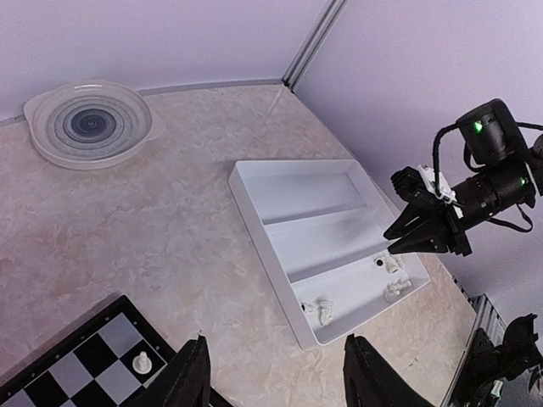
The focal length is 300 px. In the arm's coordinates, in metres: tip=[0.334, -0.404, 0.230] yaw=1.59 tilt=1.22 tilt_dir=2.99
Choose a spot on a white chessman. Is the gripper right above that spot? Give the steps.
White chessman: at (142, 365)
Going straight down, the gripper lands at: (180, 392)
Gap right in the picture ≈ -0.041 m
Gap up in the picture ≈ 0.018 m
Picture right, in the arm's axes = (cos(yaw), sin(yaw)) = (cos(1.59), sin(1.59)) = (-0.019, 1.000)
Picture up, in the arm's axes = (-sin(yaw), cos(yaw)) = (-1.000, -0.019)
Move = gap right · picture right + gap up · picture up = -0.041 · (-0.019, 1.000) + 0.018 · (-1.000, -0.019) = (-0.017, -0.041) m
Goal = tip + move = (0.334, -0.404) + (-0.017, -0.041) = (0.317, -0.445) m
Distance to move = √((-0.017)² + (-0.041)²) = 0.044 m
Lined up (within 0.02 m)? 0.044 ≥ 0.02, so no
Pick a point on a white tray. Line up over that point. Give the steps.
White tray: at (317, 216)
Going straight down, the gripper lands at: (180, 392)
Gap right in the picture ≈ 0.161 m
Gap up in the picture ≈ 0.254 m
Picture right, in the arm's axes = (cos(yaw), sin(yaw)) = (cos(1.59), sin(1.59)) = (-0.019, 1.000)
Picture up, in the arm's axes = (-sin(yaw), cos(yaw)) = (-1.000, -0.019)
Move = gap right · picture right + gap up · picture up = 0.161 · (-0.019, 1.000) + 0.254 · (-1.000, -0.019) = (-0.257, 0.156) m
Goal = tip + move = (0.334, -0.404) + (-0.257, 0.156) = (0.077, -0.248) m
Distance to move = √((-0.257)² + 0.156²) = 0.301 m
Lined up to begin with (within 0.02 m)? 0.301 ≥ 0.02, so no
